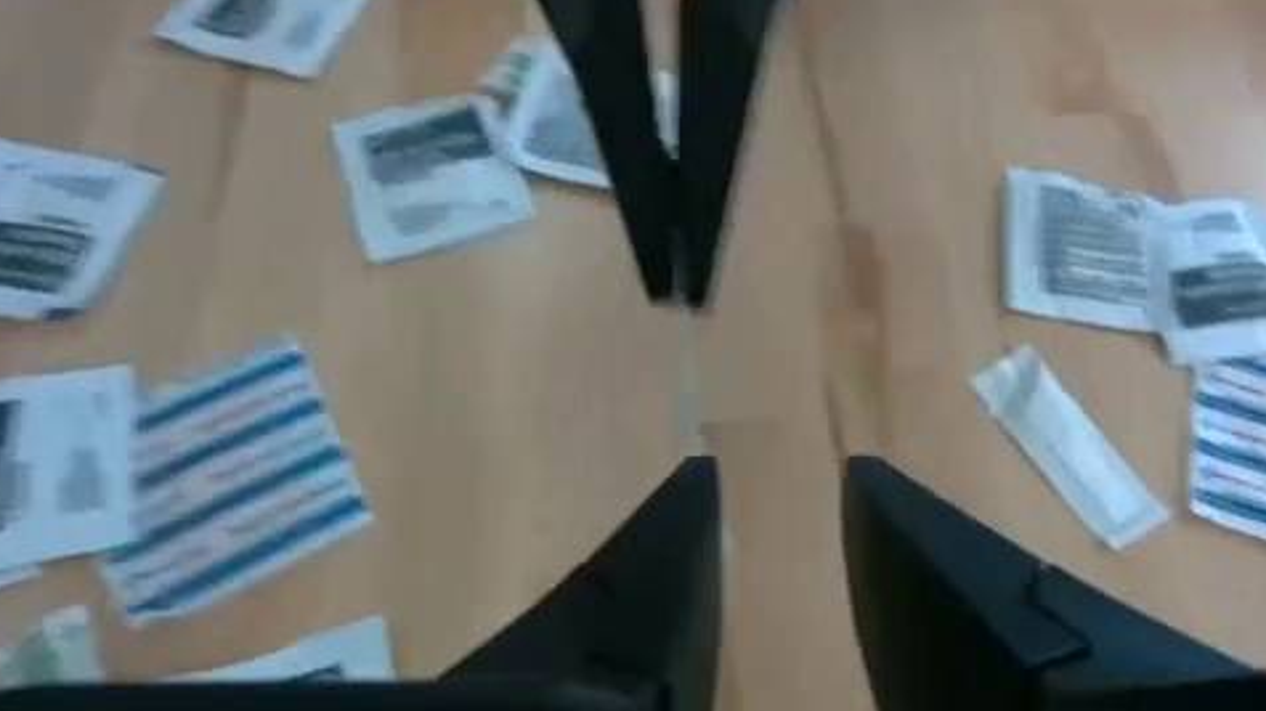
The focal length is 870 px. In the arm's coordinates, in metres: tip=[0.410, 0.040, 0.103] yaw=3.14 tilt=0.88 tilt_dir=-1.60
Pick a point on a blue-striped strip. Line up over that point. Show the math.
Blue-striped strip: pixel (1214, 401)
Where the gripper would land: (750, 666)
Offset right in the image: about 0.137 m
Offset up in the image: about 0.074 m
Image right, in the arm's axes = (cos(yaw), sin(yaw)) = (cos(3.14), sin(3.14)) = (-1.000, 0.002)
Image up, in the arm's axes = (-sin(yaw), cos(yaw)) = (-0.002, -1.000)
Move = offset right * image right + offset up * image up = 0.137 * (-1.000, 0.002) + 0.074 * (-0.002, -1.000) = (-0.137, -0.074) m
Goal = tip + move = (0.410, 0.040) + (-0.137, -0.074) = (0.273, -0.034) m
Length of the move = sqrt((-0.137)^2 + (-0.074)^2) = 0.156 m
Lined up to begin with (within 0.02 m)? 0.156 >= 0.02, so no
